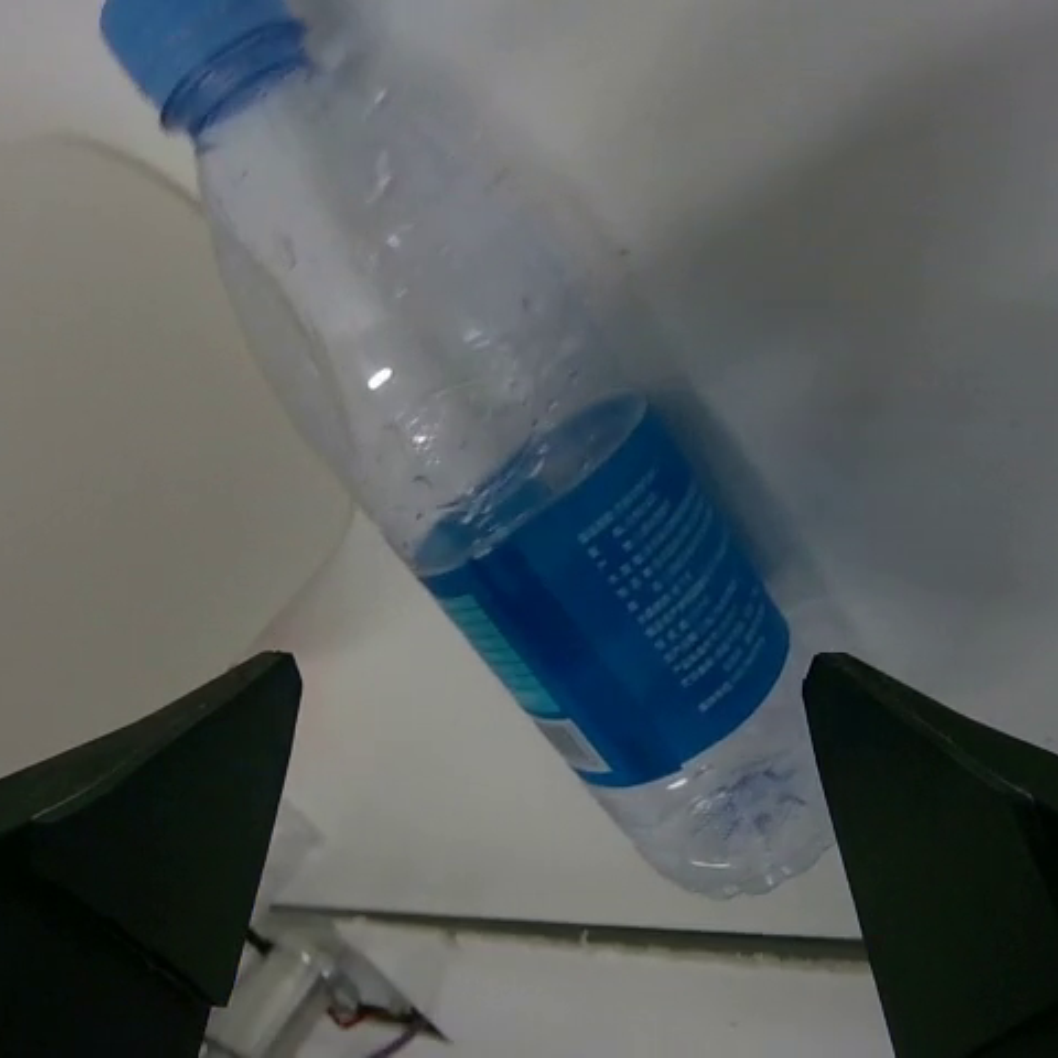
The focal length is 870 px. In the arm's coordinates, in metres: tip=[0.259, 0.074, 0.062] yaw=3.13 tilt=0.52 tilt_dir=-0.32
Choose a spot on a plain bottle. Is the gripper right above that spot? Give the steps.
Plain bottle: pixel (430, 331)
Where the gripper would land: (607, 587)
Gap right in the image ≈ -0.051 m
Gap up in the image ≈ 0.030 m
Image right, in the arm's axes = (cos(yaw), sin(yaw)) = (cos(3.13), sin(3.13)) = (-1.000, 0.012)
Image up, in the arm's axes = (-sin(yaw), cos(yaw)) = (-0.012, -1.000)
Move = gap right · image right + gap up · image up = -0.051 · (-1.000, 0.012) + 0.030 · (-0.012, -1.000) = (0.051, -0.031) m
Target = tip + move = (0.259, 0.074) + (0.051, -0.031) = (0.310, 0.043) m
Distance to move = √(0.051² + (-0.031)²) = 0.060 m
Lined up (within 0.02 m)? 0.060 ≥ 0.02, so no
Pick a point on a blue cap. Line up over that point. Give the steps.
Blue cap: pixel (162, 42)
Where the gripper would land: (607, 587)
Gap right in the image ≈ -0.092 m
Gap up in the image ≈ 0.082 m
Image right, in the arm's axes = (cos(yaw), sin(yaw)) = (cos(3.13), sin(3.13)) = (-1.000, 0.012)
Image up, in the arm's axes = (-sin(yaw), cos(yaw)) = (-0.012, -1.000)
Move = gap right · image right + gap up · image up = -0.092 · (-1.000, 0.012) + 0.082 · (-0.012, -1.000) = (0.091, -0.083) m
Target = tip + move = (0.259, 0.074) + (0.091, -0.083) = (0.350, -0.009) m
Distance to move = √(0.091² + (-0.083)²) = 0.123 m
Already lined up (within 0.02 m)? 0.123 ≥ 0.02, so no
